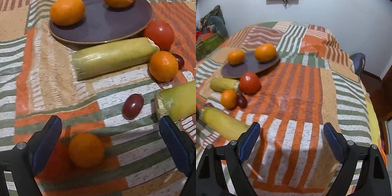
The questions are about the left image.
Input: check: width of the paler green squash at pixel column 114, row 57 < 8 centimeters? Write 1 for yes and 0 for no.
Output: 1
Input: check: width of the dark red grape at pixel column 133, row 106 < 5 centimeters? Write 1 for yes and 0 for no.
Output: 1
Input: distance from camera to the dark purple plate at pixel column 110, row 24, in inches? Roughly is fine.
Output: 9 inches
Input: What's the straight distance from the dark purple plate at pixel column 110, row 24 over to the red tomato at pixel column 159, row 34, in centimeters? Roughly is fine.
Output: 9 centimeters
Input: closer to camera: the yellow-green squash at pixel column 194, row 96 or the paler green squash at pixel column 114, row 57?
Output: The yellow-green squash
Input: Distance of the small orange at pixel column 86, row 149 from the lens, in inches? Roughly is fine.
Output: 4 inches
